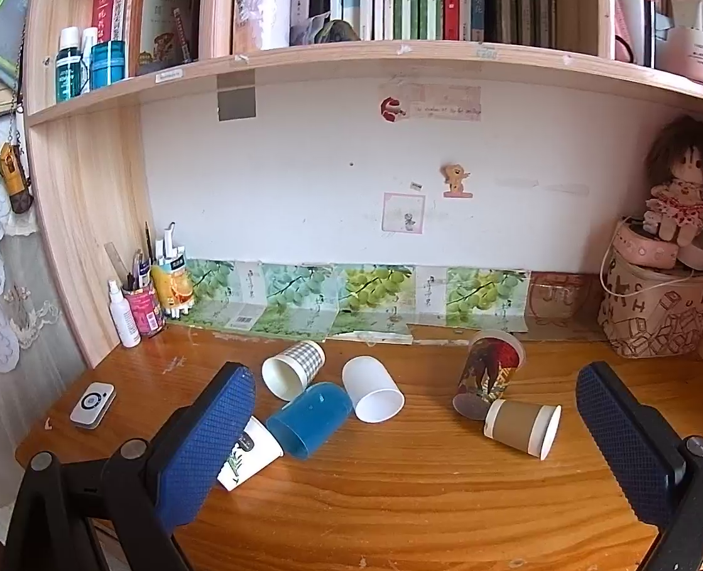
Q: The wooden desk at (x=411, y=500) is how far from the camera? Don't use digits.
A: thirty-eight centimetres
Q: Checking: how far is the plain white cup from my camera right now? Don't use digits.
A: forty-nine centimetres
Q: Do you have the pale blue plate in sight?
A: no
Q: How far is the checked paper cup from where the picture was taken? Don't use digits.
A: fifty-two centimetres
